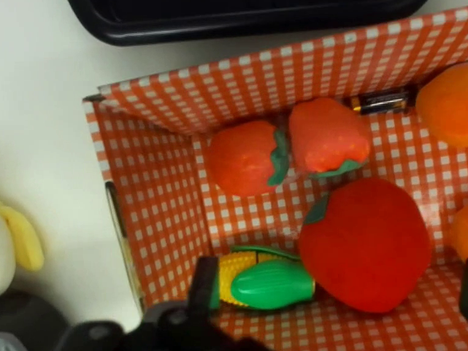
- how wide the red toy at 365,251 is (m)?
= 0.08
